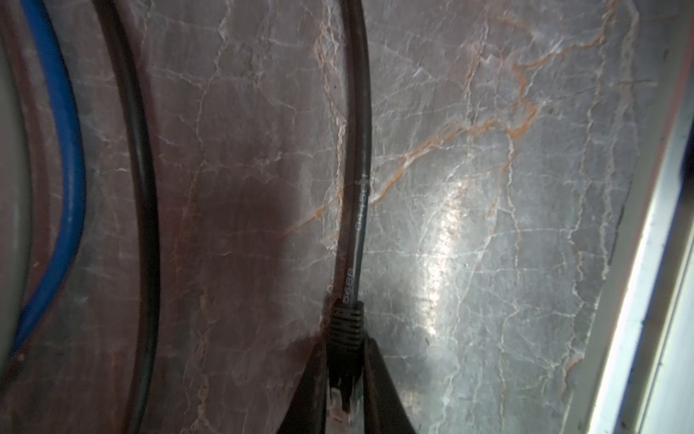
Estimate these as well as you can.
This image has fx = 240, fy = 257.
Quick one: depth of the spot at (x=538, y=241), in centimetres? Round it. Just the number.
9

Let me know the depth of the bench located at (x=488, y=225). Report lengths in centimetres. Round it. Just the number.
9

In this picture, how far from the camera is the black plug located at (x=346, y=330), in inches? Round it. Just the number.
4

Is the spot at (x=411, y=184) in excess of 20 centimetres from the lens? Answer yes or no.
no

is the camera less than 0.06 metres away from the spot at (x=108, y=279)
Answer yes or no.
no

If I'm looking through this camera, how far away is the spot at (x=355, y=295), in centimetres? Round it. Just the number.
9

